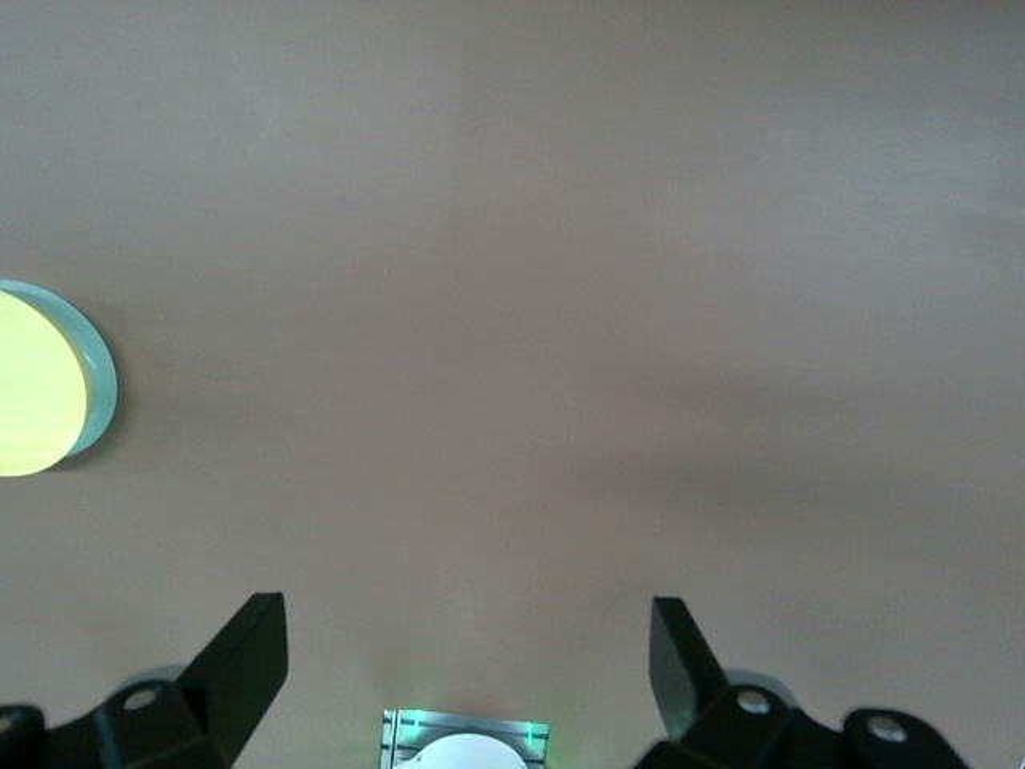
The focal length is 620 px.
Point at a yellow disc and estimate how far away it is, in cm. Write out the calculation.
Pixel: (36, 386)
Edges: (44, 316), (44, 468)
Size in pixels = 468 − 316 = 152 px
Actual size ≈ 14.5 cm
Distance = focal length × actual size / size in pixels = 620 × 14.5 / 152 = 59.1 cm
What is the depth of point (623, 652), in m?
0.70
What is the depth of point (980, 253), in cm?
58.1
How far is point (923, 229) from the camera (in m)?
0.57
